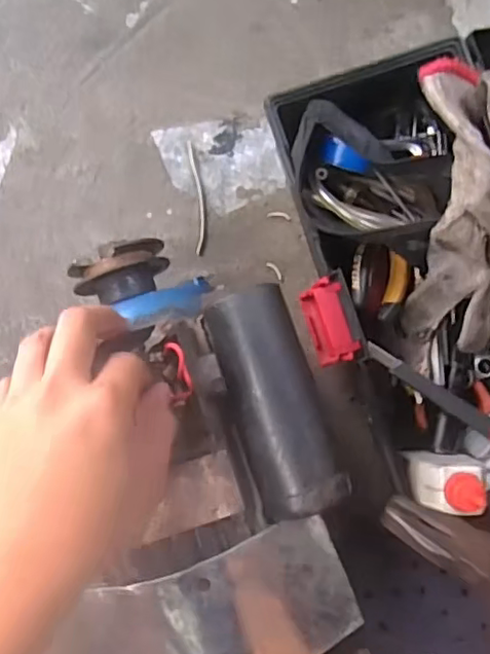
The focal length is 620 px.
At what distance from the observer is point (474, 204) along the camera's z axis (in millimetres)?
432

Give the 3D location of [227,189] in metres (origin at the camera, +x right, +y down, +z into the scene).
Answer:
(-0.017, -0.131, 0.588)

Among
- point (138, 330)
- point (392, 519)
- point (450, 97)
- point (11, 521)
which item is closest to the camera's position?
point (11, 521)

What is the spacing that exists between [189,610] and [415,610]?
0.215 metres

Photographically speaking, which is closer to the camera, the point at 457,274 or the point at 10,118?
the point at 457,274

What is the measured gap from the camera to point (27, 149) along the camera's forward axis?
0.595m

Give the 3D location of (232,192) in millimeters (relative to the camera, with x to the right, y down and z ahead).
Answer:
(-12, -128, 589)

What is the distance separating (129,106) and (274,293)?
30.2 centimetres

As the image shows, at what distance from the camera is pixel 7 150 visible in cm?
59.4

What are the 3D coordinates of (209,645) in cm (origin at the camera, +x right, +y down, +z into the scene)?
(-2.3, 19.9, 38.9)

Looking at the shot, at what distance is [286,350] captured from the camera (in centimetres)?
39.1

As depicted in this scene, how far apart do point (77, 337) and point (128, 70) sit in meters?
0.380

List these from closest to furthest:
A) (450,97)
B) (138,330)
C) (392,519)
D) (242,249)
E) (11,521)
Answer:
1. (11,521)
2. (392,519)
3. (138,330)
4. (450,97)
5. (242,249)

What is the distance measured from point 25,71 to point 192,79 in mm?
163

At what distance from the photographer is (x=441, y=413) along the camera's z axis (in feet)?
1.728

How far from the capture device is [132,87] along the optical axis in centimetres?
59.7

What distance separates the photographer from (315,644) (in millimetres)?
399

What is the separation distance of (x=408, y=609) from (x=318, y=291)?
269mm

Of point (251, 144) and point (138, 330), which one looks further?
point (251, 144)

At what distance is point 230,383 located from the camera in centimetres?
39.0

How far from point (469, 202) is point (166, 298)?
222 mm

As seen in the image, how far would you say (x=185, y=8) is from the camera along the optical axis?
601 mm
